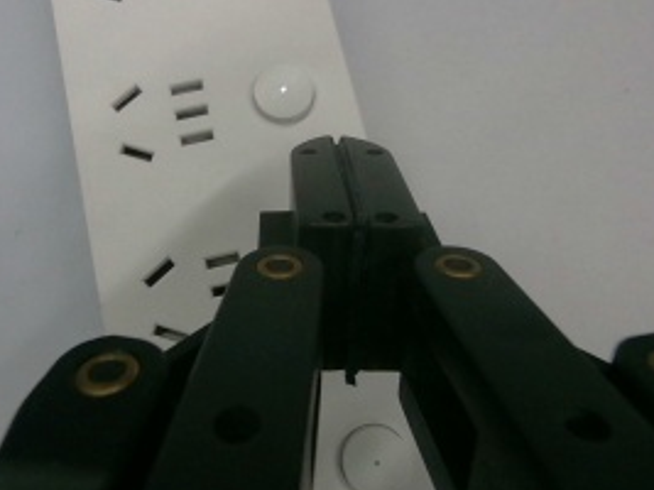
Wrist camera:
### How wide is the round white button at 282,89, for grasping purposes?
0.6 inches.

